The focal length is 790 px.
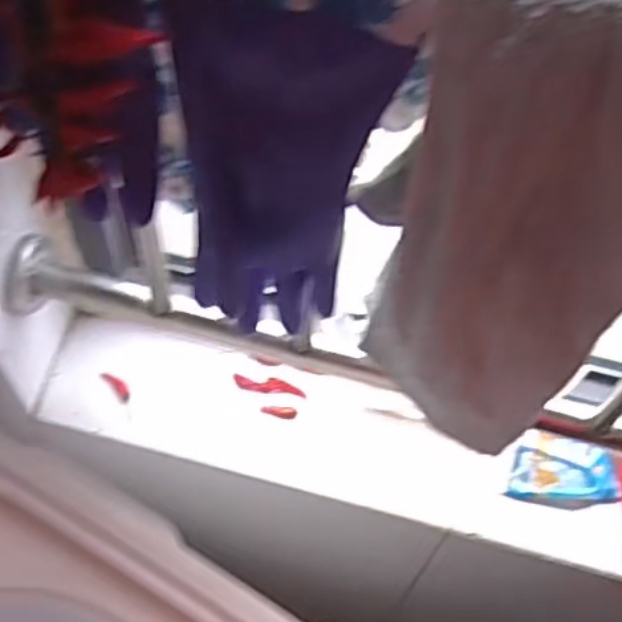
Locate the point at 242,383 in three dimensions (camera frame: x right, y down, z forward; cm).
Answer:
(-7.0, 7.5, 79.0)

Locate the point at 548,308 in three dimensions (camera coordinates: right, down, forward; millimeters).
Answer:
(134, 1, 464)

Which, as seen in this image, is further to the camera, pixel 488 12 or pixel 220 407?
pixel 220 407

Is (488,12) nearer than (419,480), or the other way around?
(488,12)

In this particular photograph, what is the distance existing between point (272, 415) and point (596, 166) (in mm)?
444

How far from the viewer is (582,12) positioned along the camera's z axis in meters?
0.353

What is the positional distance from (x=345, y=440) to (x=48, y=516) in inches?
14.13

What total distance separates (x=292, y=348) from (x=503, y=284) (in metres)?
0.230

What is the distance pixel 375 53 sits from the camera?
1.282ft

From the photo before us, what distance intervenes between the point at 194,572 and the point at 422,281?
0.218 m

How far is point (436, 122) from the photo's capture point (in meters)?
0.399

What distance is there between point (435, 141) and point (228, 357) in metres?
0.438

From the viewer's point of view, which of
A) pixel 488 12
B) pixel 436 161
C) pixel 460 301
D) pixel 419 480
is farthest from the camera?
pixel 419 480

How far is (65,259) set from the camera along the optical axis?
2.491 feet

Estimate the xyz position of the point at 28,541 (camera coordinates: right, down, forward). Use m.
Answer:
(-0.171, 0.139, 0.455)

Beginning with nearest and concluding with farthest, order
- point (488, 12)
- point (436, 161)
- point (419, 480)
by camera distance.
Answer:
point (488, 12)
point (436, 161)
point (419, 480)

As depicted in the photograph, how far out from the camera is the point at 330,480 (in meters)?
0.733

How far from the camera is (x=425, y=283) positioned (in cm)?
47.4

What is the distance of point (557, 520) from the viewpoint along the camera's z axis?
0.733m

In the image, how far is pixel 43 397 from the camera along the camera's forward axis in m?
0.762

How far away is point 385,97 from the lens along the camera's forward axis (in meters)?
0.405

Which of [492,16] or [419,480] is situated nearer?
[492,16]

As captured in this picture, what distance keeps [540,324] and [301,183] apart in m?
0.160
